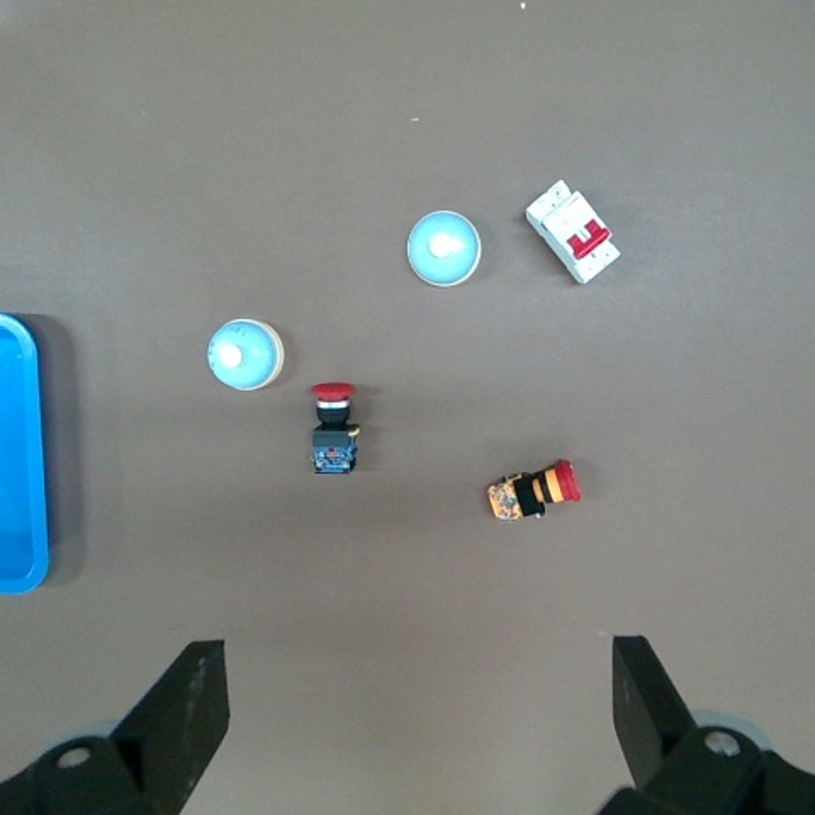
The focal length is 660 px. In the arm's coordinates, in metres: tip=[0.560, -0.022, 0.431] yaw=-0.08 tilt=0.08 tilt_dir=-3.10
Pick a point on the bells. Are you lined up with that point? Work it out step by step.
Bells: at (241, 355)
Where the gripper would land: (485, 415)
Offset right in the picture ≈ -0.205 m
Offset up in the picture ≈ 0.058 m
Picture right, in the arm's axes = (cos(yaw), sin(yaw)) = (cos(-0.08), sin(-0.08)) = (0.997, -0.080)
Picture up, in the arm's axes = (-sin(yaw), cos(yaw)) = (0.080, 0.997)
Move = offset right × picture right + offset up × picture up = -0.205 × (0.997, -0.080) + 0.058 × (0.080, 0.997) = (-0.200, 0.074) m
New position = tip + move = (0.560, -0.022) + (-0.200, 0.074) = (0.360, 0.052) m
Distance to move = √((-0.200)² + 0.074²) = 0.213 m
Lined up (within 0.02 m)? 0.213 ≥ 0.02, so no
